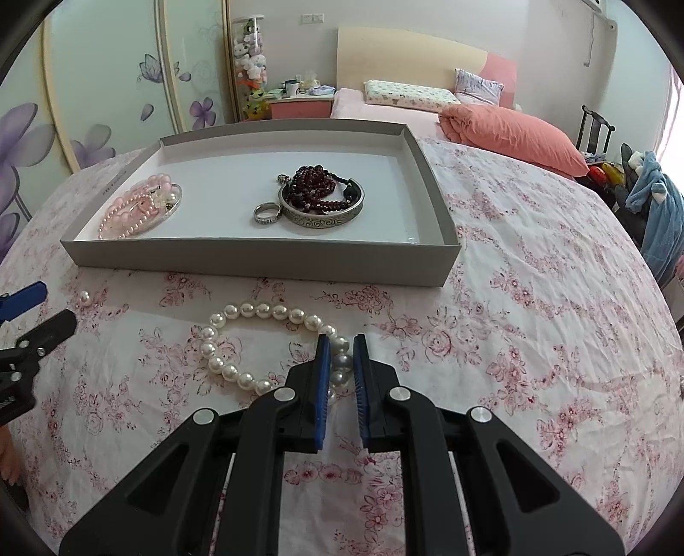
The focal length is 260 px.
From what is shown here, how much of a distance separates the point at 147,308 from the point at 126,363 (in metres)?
0.041

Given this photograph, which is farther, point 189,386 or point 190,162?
point 190,162

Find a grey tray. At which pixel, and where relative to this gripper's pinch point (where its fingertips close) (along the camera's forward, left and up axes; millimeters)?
(257,257), offset (12, 48, 48)

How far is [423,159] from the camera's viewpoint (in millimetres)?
207

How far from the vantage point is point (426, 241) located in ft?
0.584

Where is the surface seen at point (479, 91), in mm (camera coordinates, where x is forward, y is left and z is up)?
(1470, -1081, 1454)

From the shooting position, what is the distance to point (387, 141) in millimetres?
275

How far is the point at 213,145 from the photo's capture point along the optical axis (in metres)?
0.279

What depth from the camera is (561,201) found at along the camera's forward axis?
254 mm

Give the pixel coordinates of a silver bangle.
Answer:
(325,216)

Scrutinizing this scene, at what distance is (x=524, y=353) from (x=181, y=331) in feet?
0.675

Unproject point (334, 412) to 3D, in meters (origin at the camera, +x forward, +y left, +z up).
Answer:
(0.111, 0.004, -0.062)

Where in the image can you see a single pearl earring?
(84,296)

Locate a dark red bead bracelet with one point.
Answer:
(316,190)

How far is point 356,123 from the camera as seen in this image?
0.875ft

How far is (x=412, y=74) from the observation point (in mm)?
1555

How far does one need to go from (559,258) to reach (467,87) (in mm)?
2099

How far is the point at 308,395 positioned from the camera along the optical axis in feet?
0.267

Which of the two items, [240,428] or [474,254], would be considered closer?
[240,428]

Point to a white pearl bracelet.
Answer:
[257, 342]

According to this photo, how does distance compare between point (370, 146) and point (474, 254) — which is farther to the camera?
point (370, 146)

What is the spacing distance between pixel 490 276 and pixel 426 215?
0.066 metres

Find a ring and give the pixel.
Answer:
[266, 214]
